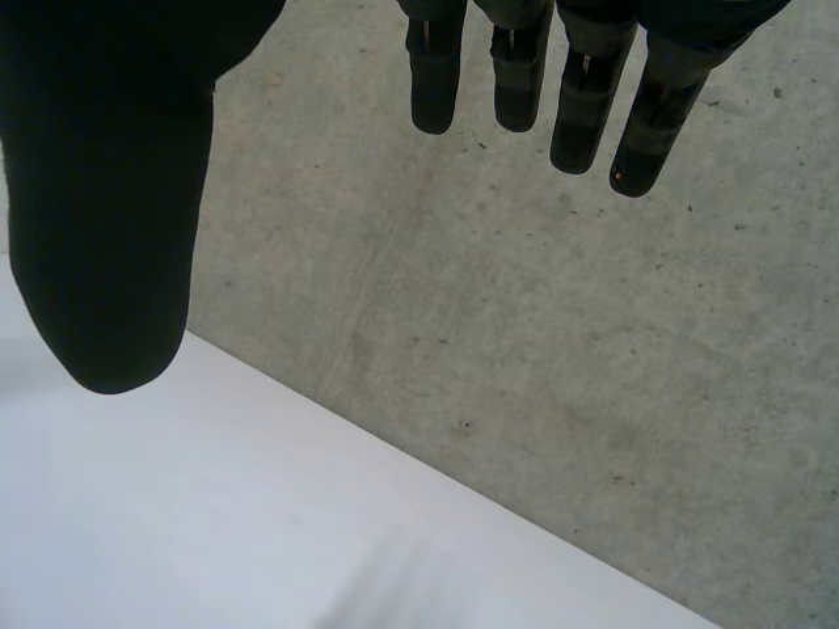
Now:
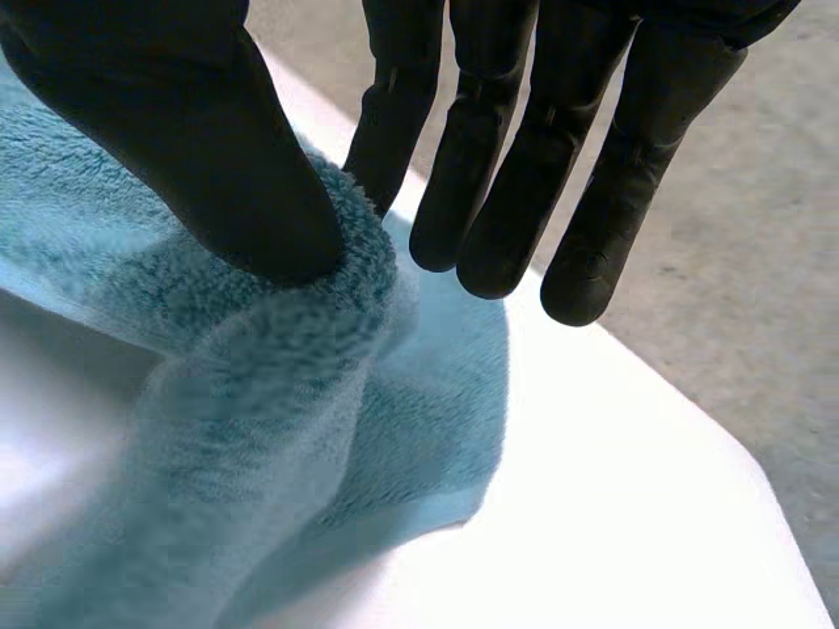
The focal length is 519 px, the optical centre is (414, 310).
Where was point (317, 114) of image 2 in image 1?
[257, 398]
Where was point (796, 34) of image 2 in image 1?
[652, 266]
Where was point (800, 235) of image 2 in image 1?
[721, 427]
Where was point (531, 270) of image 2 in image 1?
[490, 504]
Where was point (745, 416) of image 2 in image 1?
[741, 611]
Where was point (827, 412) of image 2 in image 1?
[817, 593]
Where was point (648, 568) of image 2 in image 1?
out of view
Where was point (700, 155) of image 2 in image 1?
[610, 372]
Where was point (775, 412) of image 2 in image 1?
[768, 602]
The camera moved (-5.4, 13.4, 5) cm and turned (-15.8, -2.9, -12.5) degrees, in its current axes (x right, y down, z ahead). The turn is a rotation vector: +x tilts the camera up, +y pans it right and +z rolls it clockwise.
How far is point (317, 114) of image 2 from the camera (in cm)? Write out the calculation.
Match in image 1: (257, 398)
Lens distortion: small
Corrected for the turn = (257, 398) rotated by (15.8, 2.9, 12.5) degrees = (286, 222)
Disparity in y = 222 - 114 = 108 px
Pixels from centre = 222 - 310 = -88 px
Depth = (focal length * move down - pixels from centre * move ahead) / disparity = (519 * 13.4 - (-88) * 5) / 108 = (6954.6 - (-440)) / 108 = 7394.6 / 108 = 68.5 cm
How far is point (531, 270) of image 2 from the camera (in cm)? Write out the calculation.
Match in image 1: (490, 504)
Lens distortion: small
Corrected for the turn = (490, 504) rotated by (15.8, 2.9, 12.5) degrees = (485, 368)
Disparity in y = 368 - 270 = 98 px
Pixels from centre = 368 - 310 = 58 px
Depth = (focal length * move down - pixels from centre * move ahead) / disparity = (519 * 13.4 - 58 * 5) / 98 = (6954.6 - 290) / 98 = 6664.6 / 98 = 68.0 cm
